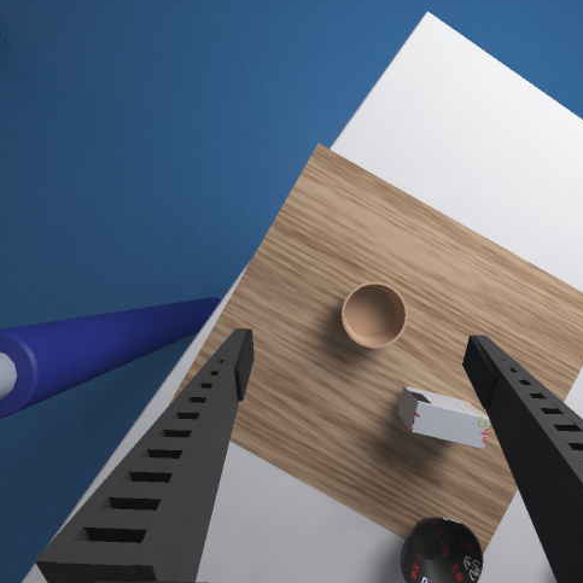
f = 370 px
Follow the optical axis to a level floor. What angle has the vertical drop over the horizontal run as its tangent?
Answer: 87 degrees.
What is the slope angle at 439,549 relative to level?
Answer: 1 degree.
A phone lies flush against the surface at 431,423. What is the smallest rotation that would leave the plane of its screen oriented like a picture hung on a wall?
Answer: 90 degrees.
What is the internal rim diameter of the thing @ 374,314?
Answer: 6 cm.
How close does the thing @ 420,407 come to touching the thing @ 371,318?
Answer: 5 cm.
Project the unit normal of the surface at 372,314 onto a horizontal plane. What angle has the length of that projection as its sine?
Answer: 0 degrees.
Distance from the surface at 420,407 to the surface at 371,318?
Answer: 10 cm.
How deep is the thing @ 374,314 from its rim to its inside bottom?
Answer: 3 cm.
